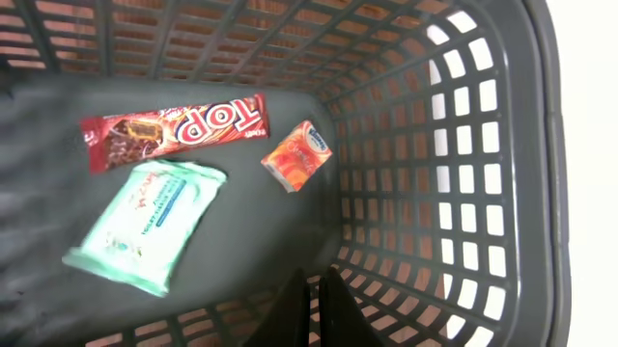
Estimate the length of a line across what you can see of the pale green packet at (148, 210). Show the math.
Physical size ≈ 12.0 cm
Edges: (113, 279), (173, 163)
Size in the image = √((173 - 113)² + (279 - 163)²) = 131 px
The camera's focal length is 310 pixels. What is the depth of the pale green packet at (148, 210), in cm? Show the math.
Depth = focal length · physical size / size in the image = 310 · 12.0 / 131 = 28.4 cm
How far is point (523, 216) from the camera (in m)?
0.243
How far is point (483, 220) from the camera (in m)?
0.271
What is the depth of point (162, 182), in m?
0.307
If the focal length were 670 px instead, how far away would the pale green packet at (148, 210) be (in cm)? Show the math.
Depth = focal length · physical size / size in the image = 670 · 12.0 / 131 = 61.4 cm
